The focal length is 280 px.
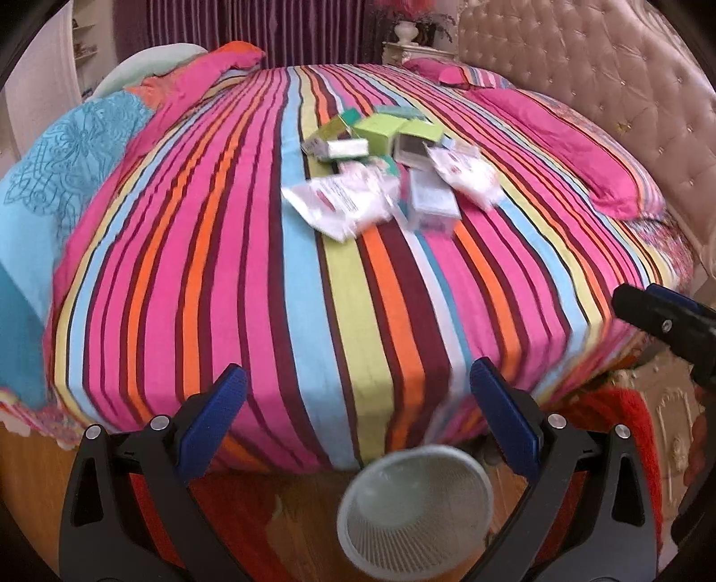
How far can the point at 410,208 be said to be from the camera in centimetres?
27.1

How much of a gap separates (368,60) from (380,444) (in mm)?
2886

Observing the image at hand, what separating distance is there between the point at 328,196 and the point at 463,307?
0.157 metres

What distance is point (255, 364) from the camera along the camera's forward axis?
0.191 metres

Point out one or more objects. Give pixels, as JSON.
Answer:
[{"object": "turquoise blanket", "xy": [62, 179]}, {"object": "round white mesh wastebasket", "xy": [414, 510]}, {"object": "beige tufted headboard", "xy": [604, 76]}]

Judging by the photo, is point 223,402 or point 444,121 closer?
point 223,402

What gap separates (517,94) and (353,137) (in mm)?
735

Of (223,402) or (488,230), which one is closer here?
(223,402)

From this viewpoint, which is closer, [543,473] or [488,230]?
[543,473]

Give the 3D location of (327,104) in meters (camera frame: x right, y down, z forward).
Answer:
(-0.065, -0.426, 0.522)

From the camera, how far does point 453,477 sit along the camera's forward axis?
401 mm

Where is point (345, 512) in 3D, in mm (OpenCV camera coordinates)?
(-16, 317, 303)

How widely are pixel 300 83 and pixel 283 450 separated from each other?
985mm

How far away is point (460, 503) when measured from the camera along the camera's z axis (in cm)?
37.2

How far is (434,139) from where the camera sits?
1.039 ft

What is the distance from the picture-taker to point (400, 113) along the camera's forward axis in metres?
0.378

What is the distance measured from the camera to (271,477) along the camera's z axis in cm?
50.0

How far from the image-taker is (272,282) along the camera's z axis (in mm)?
227
